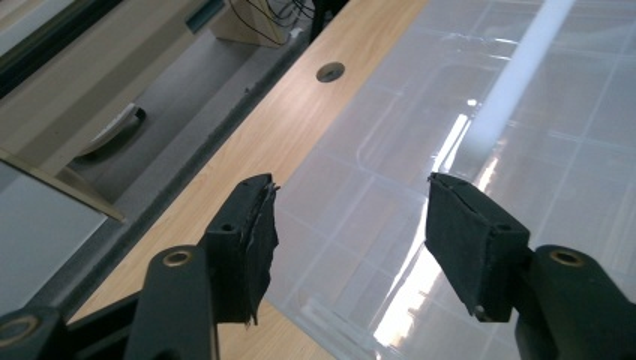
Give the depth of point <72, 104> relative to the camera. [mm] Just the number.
1125

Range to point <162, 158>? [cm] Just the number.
151.6

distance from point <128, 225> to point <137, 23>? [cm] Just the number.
79.5

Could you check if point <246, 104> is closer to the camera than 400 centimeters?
yes

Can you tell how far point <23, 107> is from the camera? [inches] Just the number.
40.5

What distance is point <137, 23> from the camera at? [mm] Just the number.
1191

